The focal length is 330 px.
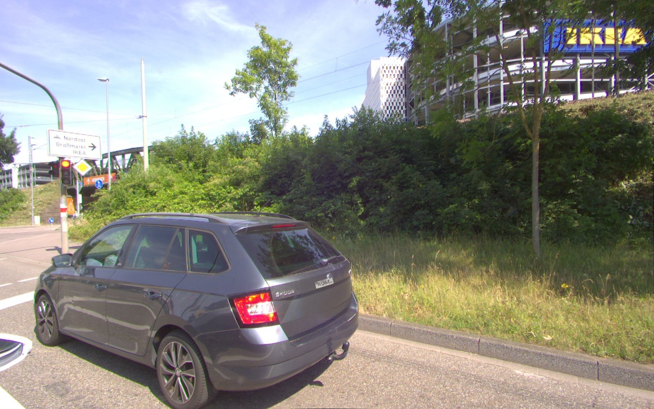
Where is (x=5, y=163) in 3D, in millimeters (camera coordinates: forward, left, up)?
(53962, 51930, 7290)

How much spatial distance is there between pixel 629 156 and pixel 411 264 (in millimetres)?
9524

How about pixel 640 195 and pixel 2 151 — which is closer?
pixel 640 195

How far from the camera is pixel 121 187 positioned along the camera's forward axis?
1691 centimetres

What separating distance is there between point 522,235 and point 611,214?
7.65 ft

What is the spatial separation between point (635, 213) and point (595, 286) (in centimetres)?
639

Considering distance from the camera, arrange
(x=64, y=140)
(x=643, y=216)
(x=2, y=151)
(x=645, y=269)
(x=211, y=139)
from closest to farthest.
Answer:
(x=645, y=269), (x=643, y=216), (x=64, y=140), (x=211, y=139), (x=2, y=151)

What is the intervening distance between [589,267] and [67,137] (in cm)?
1519

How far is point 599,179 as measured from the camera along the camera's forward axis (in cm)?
1062

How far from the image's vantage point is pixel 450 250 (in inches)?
337

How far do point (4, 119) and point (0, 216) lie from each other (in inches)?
673

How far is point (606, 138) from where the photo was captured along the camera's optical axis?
36.0 ft

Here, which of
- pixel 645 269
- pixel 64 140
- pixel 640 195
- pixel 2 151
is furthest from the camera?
pixel 2 151

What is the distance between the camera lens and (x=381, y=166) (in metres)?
12.4

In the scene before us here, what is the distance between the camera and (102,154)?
12.2 m

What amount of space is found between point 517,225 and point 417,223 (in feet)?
9.41

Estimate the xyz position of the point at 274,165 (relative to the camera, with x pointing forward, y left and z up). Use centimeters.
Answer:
(1324, 211, 170)

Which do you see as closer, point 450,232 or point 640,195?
point 450,232

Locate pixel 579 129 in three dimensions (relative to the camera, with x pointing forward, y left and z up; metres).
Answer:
(11.17, -8.43, 2.62)

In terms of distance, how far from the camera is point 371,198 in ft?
36.4

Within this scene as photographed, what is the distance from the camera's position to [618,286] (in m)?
5.45

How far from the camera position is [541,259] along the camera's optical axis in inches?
278

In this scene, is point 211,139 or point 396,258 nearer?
point 396,258
